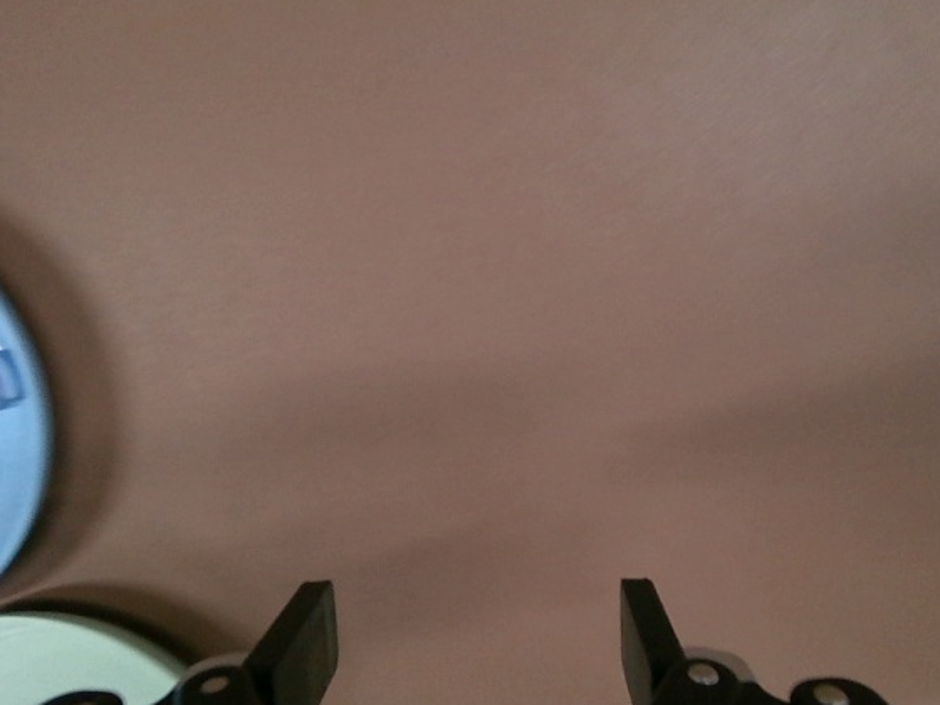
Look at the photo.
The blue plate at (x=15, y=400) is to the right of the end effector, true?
No.
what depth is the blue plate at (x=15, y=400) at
275 mm.
